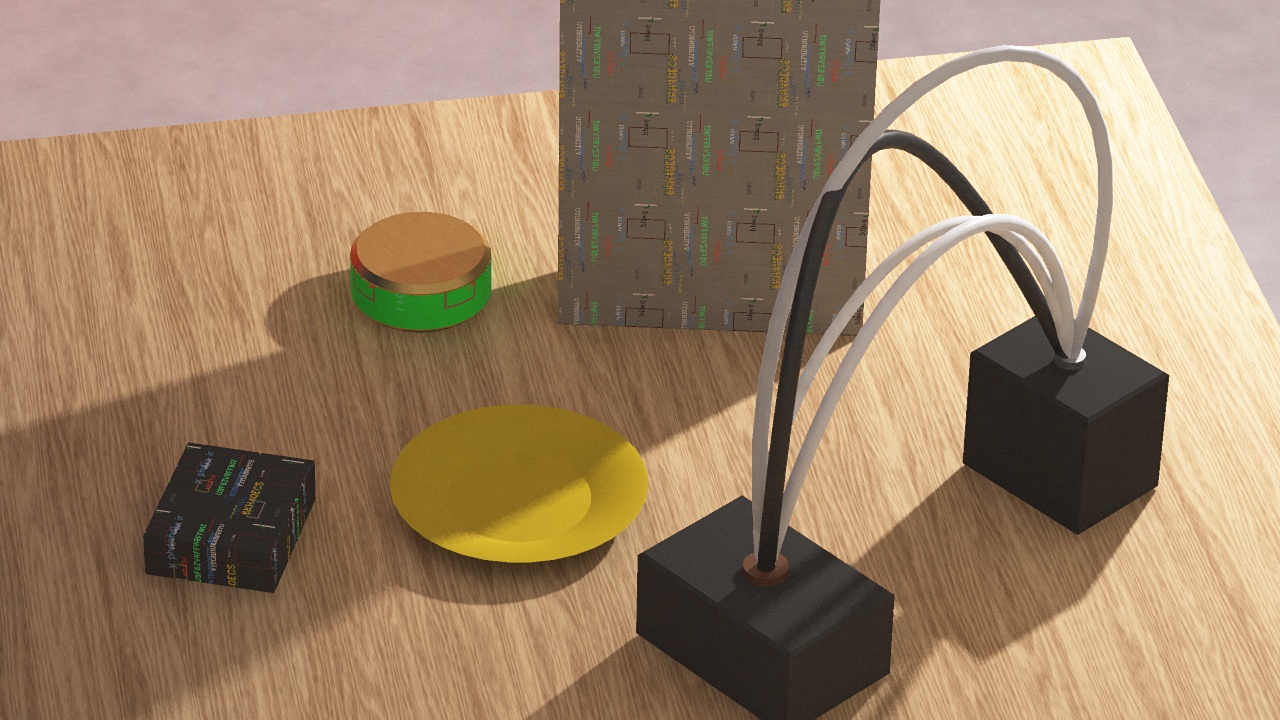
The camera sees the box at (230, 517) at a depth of 2.6 meters.
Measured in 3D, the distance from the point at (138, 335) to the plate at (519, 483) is 0.3 meters.
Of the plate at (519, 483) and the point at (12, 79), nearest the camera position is the plate at (519, 483).
